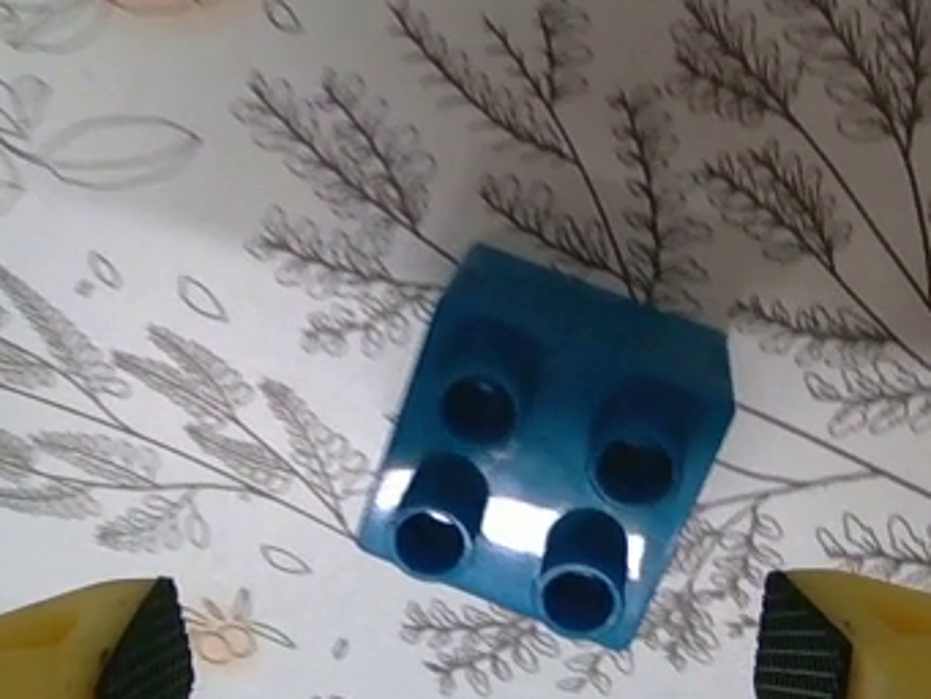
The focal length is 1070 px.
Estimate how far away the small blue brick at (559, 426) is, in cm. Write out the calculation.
Real size: about 3.5 cm
Opposite edges: (494, 598), (611, 292)
Size in the image = sqrt((611 - 494)^2 + (598 - 292)^2) = 328 px
Distance = focal length * real size / size in the image = 1070 * 3.5 / 328 = 11.4 cm
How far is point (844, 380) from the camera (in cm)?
12.0
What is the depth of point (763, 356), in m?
0.121
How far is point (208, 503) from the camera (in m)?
0.140
